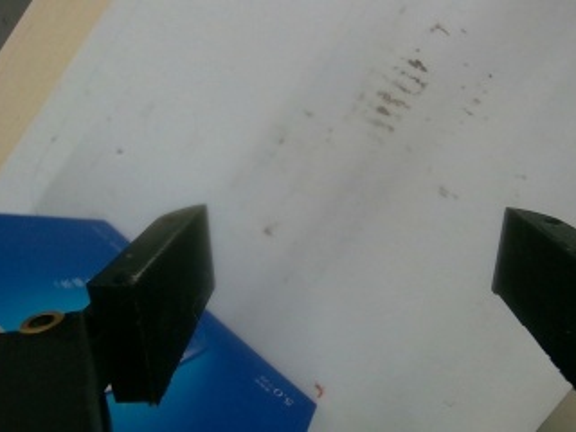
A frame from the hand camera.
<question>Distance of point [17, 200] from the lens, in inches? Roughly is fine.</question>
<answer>Roughly 15 in from the viewpoint.</answer>
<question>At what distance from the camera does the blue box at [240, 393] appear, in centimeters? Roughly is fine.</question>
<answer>The blue box at [240, 393] sits about 26 cm away.</answer>
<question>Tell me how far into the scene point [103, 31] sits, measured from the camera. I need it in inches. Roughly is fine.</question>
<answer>Approximately 14 in.</answer>
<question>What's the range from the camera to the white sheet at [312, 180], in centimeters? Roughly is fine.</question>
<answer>Estimated at 32 cm.</answer>
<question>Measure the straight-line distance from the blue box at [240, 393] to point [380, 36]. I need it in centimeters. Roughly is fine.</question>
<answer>Best guess: 29 cm.</answer>
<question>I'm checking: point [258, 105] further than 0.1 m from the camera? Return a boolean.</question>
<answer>true</answer>
